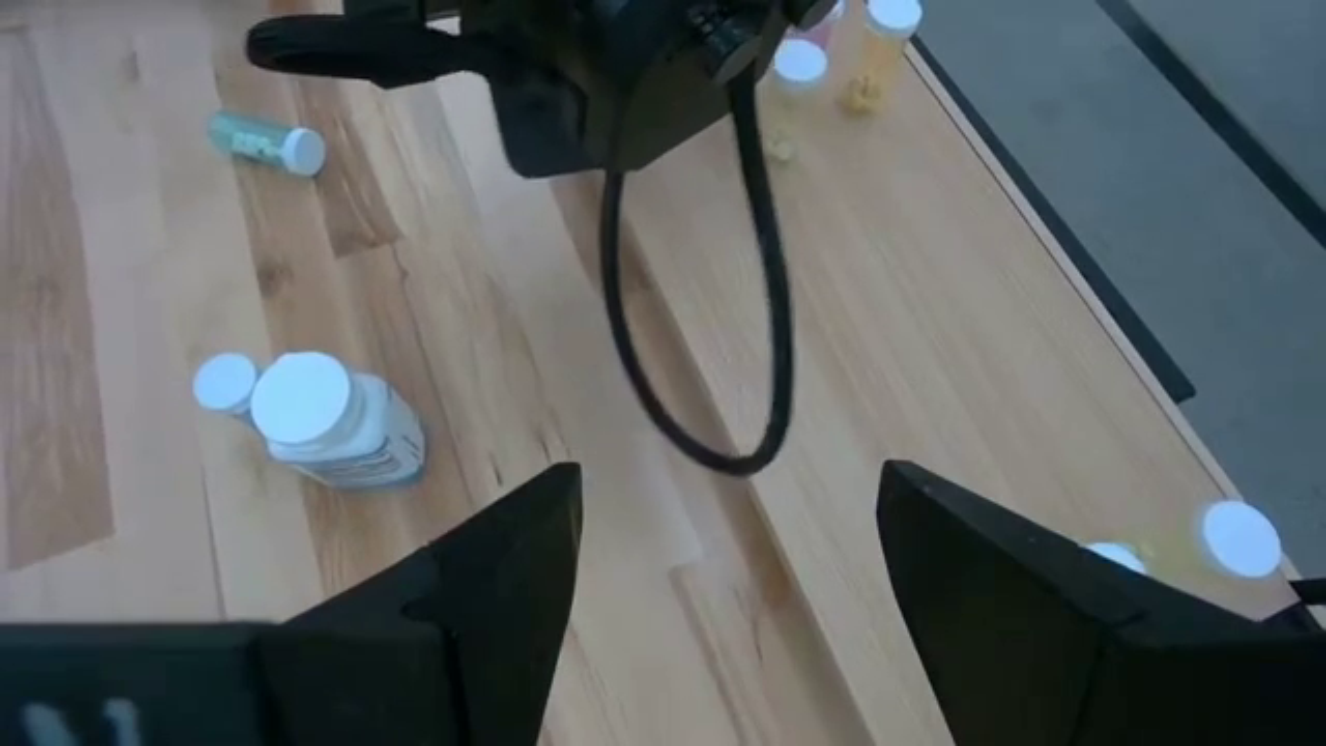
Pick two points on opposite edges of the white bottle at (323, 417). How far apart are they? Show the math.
Real span ≈ 8.4 cm
Endpoints: (257, 388), (423, 463)
Span in pixels = √((423 - 257)² + (463 - 388)²) = 182 px
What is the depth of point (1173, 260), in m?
1.380
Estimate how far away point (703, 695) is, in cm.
30.6
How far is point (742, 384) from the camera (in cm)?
31.7
